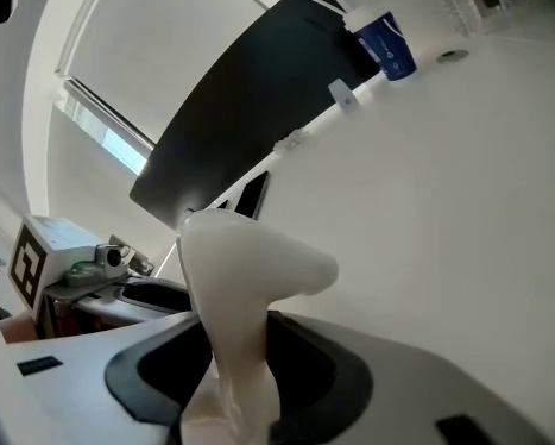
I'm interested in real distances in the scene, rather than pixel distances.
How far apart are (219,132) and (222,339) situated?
432mm

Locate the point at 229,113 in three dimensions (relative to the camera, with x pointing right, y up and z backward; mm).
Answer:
(-101, 251, -362)

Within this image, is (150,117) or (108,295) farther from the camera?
(150,117)

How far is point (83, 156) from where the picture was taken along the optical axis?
55.6cm

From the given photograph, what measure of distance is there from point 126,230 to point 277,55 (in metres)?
1.20

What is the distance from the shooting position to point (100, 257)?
117 mm

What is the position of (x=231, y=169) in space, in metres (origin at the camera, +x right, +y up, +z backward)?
(-0.123, 0.145, -0.463)

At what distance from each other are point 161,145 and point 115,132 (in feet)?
1.65

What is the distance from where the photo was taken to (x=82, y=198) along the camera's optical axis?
71.3 cm

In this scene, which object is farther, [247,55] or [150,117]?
[150,117]

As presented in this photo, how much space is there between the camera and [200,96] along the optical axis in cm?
32.8

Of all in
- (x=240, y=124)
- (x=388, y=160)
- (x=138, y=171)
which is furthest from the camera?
(x=138, y=171)

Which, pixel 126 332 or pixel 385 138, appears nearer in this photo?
pixel 126 332

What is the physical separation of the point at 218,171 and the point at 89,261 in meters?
0.40

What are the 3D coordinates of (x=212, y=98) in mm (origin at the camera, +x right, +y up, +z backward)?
(-136, 281, -334)

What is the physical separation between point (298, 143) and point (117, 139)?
85.5 centimetres

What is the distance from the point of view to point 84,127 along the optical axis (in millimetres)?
479

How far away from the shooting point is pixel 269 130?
0.40m

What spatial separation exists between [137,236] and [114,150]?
1.860 feet

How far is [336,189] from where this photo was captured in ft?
0.73

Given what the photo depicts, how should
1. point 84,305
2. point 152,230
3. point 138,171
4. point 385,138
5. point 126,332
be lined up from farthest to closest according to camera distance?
point 152,230
point 138,171
point 385,138
point 84,305
point 126,332

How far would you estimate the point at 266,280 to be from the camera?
0.09 meters

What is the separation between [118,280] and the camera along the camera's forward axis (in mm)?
130
